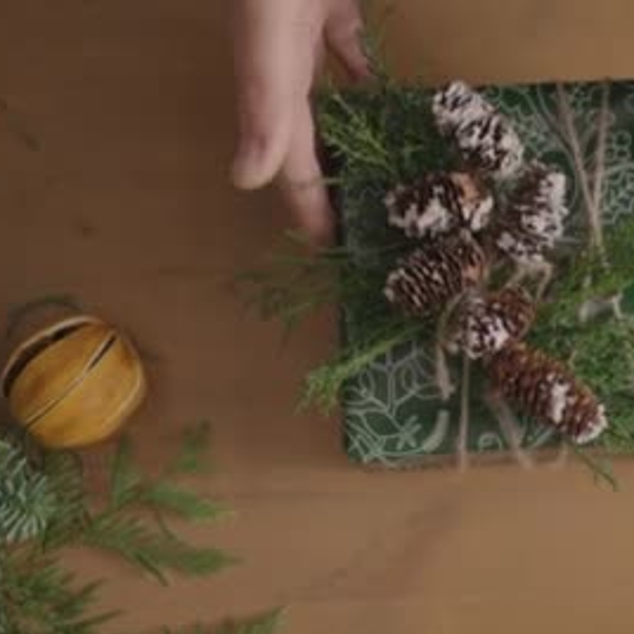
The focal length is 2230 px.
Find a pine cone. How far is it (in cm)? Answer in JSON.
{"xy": [547, 391], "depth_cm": 88.0}
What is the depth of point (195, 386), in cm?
98.7
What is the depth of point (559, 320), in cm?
90.0
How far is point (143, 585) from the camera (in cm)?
98.9
